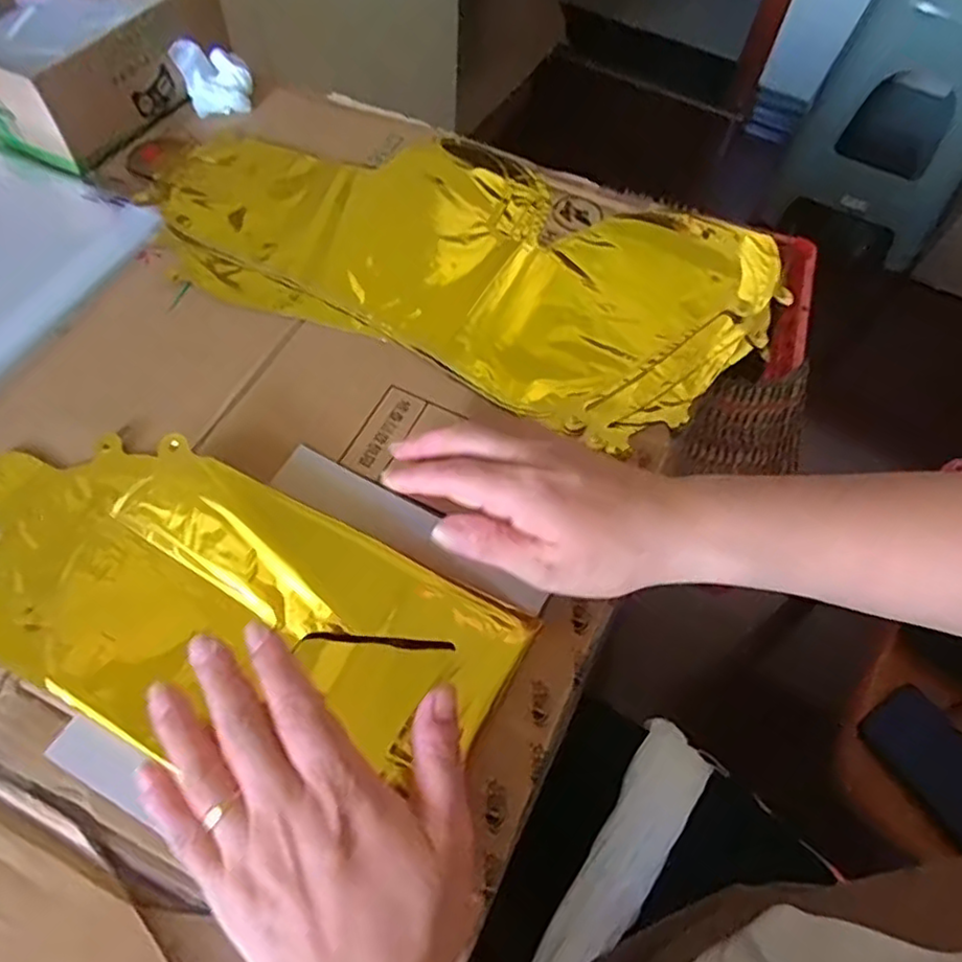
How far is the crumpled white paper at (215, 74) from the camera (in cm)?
54.8
